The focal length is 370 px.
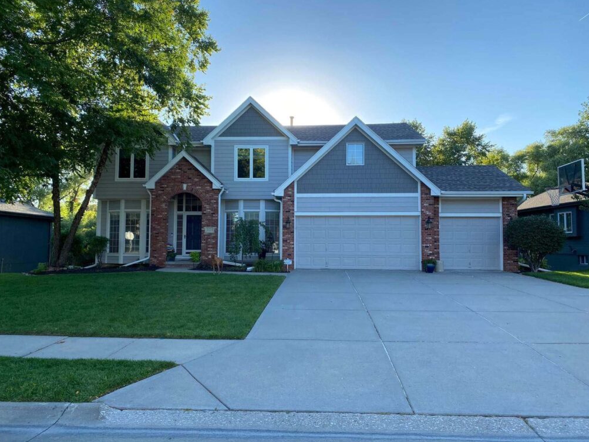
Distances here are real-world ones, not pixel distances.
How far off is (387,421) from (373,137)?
524 inches

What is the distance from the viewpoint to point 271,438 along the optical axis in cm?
341

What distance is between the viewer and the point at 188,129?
17025 mm

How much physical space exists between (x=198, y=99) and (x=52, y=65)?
673 centimetres

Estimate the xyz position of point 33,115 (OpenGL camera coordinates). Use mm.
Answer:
(-8554, 3451, -12051)

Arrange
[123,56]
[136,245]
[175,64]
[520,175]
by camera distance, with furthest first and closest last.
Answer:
[520,175]
[136,245]
[175,64]
[123,56]

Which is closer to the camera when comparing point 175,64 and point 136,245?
point 175,64

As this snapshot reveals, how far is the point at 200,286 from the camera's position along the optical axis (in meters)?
10.9

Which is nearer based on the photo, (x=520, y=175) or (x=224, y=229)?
(x=224, y=229)

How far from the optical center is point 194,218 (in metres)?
18.1

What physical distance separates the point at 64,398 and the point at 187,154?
13505 mm

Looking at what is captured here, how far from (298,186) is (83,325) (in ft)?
34.8

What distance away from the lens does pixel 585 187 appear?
14803 millimetres

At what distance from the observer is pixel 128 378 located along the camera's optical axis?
442 cm

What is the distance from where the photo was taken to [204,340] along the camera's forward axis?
236 inches

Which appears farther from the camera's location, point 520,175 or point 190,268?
point 520,175

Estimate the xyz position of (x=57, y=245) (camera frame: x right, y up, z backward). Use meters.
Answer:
(-10.56, -1.09, -16.40)

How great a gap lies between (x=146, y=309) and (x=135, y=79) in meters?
10.5

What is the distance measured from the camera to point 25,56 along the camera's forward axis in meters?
10.1

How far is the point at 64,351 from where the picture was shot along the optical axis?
5.45 meters

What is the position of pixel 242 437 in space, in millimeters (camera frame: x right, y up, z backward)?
(-488, -2022, -3418)

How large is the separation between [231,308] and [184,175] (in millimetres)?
9848

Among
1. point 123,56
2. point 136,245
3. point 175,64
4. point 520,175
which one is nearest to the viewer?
point 123,56
